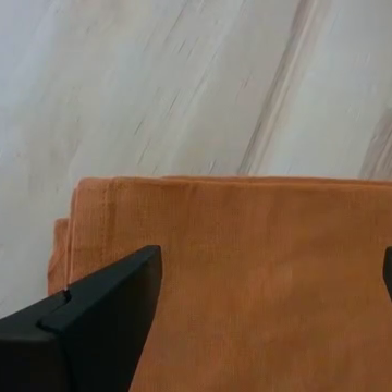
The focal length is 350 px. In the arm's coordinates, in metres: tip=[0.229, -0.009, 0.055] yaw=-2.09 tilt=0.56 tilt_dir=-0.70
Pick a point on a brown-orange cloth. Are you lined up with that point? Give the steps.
Brown-orange cloth: pixel (305, 250)
Spot straight below the gripper: (253, 263)
Gap right in the image: about 0.023 m
Gap up in the image: about 0.005 m
Image right, in the arm's axes = (cos(yaw), sin(yaw)) = (cos(-2.09), sin(-2.09)) = (-0.496, -0.868)
Image up, in the arm's axes = (-sin(yaw), cos(yaw)) = (0.868, -0.496)
Move = gap right * image right + gap up * image up = 0.023 * (-0.496, -0.868) + 0.005 * (0.868, -0.496) = (-0.007, -0.022) m
New position = tip + move = (0.229, -0.009) + (-0.007, -0.022) = (0.222, -0.031) m
Length of the move = sqrt((-0.007)^2 + (-0.022)^2) = 0.023 m
Lined up (within 0.02 m)? 0.023 >= 0.02, so no
